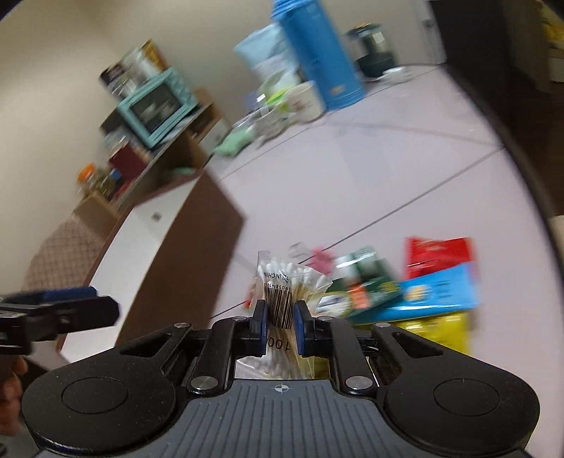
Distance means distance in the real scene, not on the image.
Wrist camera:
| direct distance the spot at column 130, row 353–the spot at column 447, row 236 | 0.301 m |
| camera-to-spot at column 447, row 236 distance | 0.254 m |
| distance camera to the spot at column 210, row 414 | 0.046 m |
